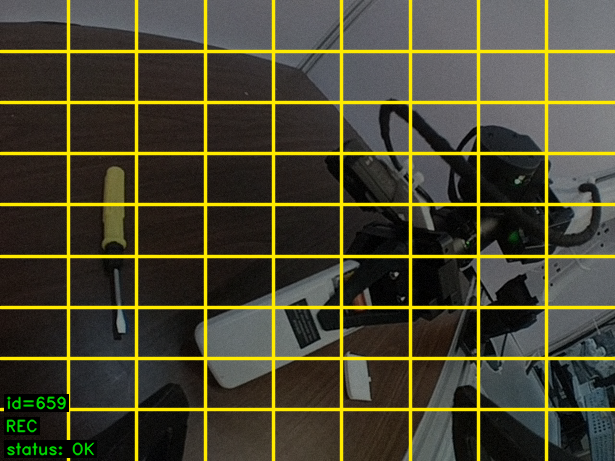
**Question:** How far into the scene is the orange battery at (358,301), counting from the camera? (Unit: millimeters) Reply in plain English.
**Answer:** The distance between the lens and the orange battery at (358,301) is 243 mm.

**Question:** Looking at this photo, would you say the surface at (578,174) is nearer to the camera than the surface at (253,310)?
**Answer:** Nope

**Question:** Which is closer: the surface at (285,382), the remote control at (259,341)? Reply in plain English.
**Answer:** Of the surface at (285,382) and the remote control at (259,341), the lower depth value goes to the remote control at (259,341).

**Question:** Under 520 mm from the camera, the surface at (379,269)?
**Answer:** Yep

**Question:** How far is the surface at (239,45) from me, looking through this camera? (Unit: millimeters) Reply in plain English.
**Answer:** The picture puts the surface at (239,45) at a depth of 608 mm.

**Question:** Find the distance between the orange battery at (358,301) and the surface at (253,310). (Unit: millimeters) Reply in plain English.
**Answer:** The direct distance between the orange battery at (358,301) and the surface at (253,310) works out to 82 mm.

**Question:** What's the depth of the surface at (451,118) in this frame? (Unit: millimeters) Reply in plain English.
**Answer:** The surface at (451,118) is at a depth of 684 mm.

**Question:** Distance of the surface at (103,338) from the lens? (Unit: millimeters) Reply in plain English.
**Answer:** Looking through the camera, the surface at (103,338) is about 178 mm away.

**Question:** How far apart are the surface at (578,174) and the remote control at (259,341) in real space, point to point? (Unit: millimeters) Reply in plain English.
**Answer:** The actual distance between the surface at (578,174) and the remote control at (259,341) is close to 749 mm.

